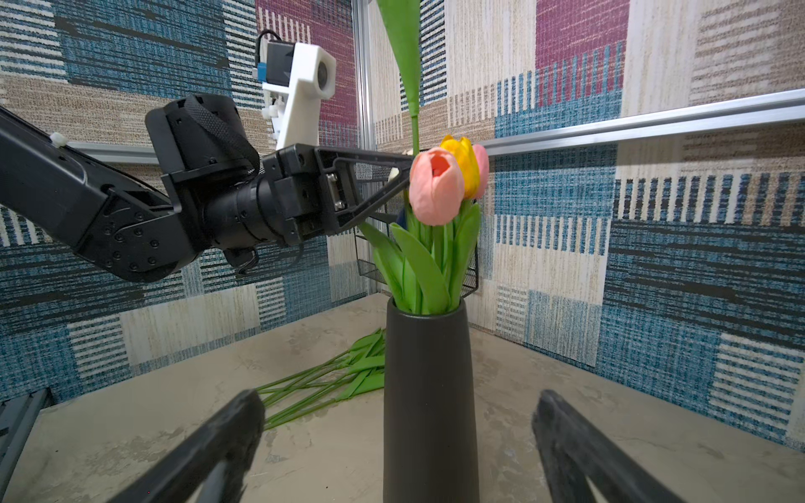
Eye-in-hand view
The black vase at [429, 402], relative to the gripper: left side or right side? It's right for the black vase at [429, 402].
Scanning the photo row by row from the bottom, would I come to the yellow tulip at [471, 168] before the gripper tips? No.
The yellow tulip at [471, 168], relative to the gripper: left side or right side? It's right for the yellow tulip at [471, 168].
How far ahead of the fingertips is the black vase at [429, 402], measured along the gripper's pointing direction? I'd say 9.1 centimeters.
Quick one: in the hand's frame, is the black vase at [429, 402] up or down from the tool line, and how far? It's 12.1 centimeters down in the gripper's frame.
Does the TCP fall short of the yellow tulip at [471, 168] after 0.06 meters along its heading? yes
